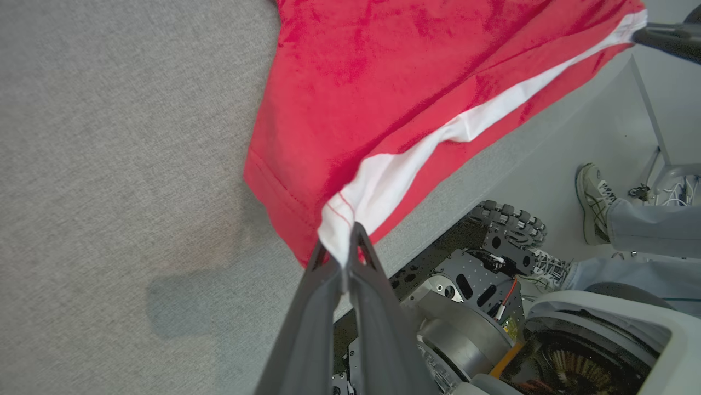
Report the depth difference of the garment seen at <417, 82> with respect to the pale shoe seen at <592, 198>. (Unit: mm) -650
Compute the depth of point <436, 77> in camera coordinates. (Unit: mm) 223
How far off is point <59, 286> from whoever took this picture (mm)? 155
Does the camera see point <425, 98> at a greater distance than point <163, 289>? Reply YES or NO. YES
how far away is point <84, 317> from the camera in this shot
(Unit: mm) 160
